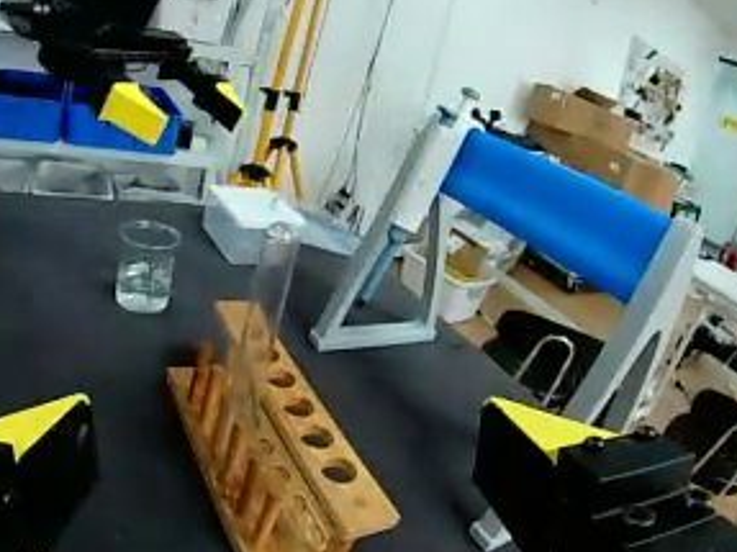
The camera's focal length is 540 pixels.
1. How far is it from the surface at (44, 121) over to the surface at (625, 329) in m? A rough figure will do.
1.8 m.
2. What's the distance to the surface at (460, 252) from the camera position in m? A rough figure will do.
2.4 m.
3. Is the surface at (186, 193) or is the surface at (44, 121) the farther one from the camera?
The surface at (186, 193).
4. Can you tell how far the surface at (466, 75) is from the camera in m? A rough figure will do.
3.1 m.
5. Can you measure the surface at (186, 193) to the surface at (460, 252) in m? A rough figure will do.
1.3 m.
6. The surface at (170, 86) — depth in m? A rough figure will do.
2.2 m.
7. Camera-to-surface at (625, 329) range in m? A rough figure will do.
0.3 m.
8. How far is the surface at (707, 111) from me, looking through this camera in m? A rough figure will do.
5.0 m.
